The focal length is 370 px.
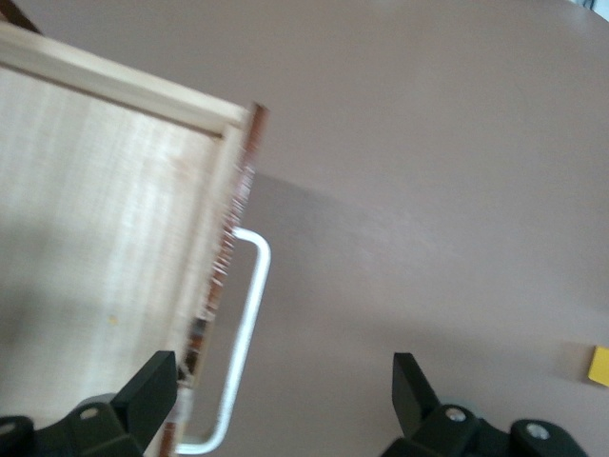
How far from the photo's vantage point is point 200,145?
28.2 cm

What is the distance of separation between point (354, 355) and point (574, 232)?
370 mm

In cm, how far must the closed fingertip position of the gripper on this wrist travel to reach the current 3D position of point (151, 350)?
15.9

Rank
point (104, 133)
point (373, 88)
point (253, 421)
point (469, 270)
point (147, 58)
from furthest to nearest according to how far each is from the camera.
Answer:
point (469, 270), point (373, 88), point (253, 421), point (147, 58), point (104, 133)

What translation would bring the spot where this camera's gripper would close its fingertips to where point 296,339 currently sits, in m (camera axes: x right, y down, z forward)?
(-0.003, 0.063, 0.267)

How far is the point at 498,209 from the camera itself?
497 mm

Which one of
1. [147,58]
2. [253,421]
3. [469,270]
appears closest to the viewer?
[147,58]

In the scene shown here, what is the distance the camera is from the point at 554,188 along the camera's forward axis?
20.48 inches

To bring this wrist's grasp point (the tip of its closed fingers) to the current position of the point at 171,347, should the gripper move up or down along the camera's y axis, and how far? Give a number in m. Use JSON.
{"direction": "down", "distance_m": 0.022}

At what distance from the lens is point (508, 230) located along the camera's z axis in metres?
0.50

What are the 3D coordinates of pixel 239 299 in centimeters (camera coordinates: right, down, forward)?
(-7.7, 7.5, 41.5)

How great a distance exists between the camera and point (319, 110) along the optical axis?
43.7 centimetres

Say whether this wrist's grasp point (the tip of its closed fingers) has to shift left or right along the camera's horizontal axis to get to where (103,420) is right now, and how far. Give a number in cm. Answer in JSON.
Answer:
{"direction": "left", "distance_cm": 4.6}

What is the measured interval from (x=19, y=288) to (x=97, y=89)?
0.15m

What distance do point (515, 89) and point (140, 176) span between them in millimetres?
496

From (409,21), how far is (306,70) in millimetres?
155

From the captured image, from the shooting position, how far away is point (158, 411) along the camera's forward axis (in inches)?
5.25

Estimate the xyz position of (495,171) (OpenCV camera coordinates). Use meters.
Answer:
(0.254, -0.082, 0.496)

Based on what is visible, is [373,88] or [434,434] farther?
[373,88]

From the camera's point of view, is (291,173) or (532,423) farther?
(291,173)

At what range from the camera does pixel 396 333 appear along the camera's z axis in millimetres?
462

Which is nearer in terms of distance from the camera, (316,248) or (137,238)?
(137,238)

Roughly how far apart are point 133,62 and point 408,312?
0.43 metres

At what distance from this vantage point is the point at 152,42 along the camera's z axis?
0.39 meters

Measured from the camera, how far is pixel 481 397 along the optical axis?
1.614 ft

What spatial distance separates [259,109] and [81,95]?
0.437ft

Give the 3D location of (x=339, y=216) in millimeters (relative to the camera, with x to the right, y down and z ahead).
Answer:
(38, -19, 443)
